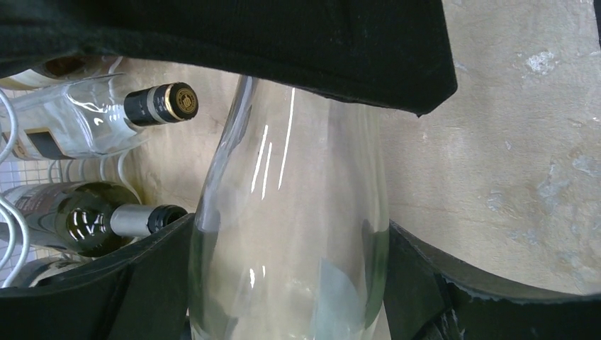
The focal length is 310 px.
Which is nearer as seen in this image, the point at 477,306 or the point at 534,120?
the point at 477,306

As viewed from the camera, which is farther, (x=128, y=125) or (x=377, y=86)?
(x=128, y=125)

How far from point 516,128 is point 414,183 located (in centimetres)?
6.2

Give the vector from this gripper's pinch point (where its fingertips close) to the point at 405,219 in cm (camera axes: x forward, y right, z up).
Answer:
(5.1, 7.3, -0.7)

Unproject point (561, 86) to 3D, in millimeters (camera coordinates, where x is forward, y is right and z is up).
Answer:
(154, 131, 43)

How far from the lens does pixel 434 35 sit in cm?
7.0

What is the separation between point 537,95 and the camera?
0.523 feet

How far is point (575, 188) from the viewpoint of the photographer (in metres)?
0.156

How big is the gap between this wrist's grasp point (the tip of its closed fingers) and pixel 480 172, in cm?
11.5

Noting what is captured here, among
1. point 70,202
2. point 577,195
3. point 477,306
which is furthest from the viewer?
point 70,202

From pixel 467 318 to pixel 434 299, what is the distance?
0.66 inches

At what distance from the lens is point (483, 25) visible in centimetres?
16.8

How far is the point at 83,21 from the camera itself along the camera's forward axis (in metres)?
0.041

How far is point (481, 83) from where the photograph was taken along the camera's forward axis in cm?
17.1

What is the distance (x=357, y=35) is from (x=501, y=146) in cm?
14.6

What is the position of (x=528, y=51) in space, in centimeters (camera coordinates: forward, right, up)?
(16.0, 11.8, 6.3)

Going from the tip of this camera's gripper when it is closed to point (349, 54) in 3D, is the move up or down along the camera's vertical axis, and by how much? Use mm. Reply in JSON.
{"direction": "up", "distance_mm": 49}

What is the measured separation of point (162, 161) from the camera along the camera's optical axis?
311 mm

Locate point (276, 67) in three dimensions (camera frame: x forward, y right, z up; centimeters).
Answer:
(5.9, -0.6, 2.0)

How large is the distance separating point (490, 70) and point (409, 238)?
0.119 meters

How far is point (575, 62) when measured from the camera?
151 millimetres

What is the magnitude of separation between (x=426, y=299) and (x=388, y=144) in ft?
0.410

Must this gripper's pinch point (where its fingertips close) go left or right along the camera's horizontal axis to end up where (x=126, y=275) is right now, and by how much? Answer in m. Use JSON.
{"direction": "left", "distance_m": 0.042}

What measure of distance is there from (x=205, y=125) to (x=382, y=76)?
23.5 cm

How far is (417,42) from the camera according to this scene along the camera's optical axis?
0.227ft

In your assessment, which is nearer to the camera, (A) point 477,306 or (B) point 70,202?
(A) point 477,306

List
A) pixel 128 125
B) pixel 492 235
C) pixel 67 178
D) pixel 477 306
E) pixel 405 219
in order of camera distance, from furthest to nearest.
pixel 67 178 → pixel 128 125 → pixel 405 219 → pixel 492 235 → pixel 477 306
